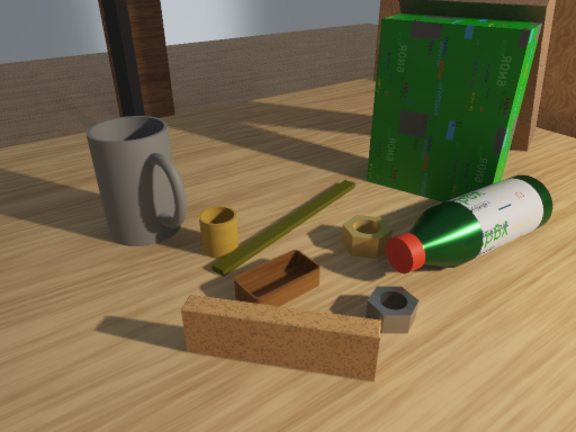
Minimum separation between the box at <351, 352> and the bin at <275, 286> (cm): 2.8 centimetres
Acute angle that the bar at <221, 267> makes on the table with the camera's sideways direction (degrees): 52 degrees
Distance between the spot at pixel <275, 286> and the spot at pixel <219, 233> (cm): 6.7 centimetres
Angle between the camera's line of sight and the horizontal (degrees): 30 degrees
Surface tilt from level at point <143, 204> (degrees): 90 degrees
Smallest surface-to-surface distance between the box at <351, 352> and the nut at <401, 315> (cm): 2.8 centimetres
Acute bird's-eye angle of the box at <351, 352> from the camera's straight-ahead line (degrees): 79 degrees
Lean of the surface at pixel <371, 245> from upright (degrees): 0 degrees
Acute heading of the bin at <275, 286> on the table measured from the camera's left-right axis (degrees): 38 degrees
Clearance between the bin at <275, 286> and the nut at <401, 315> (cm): 4.7 centimetres
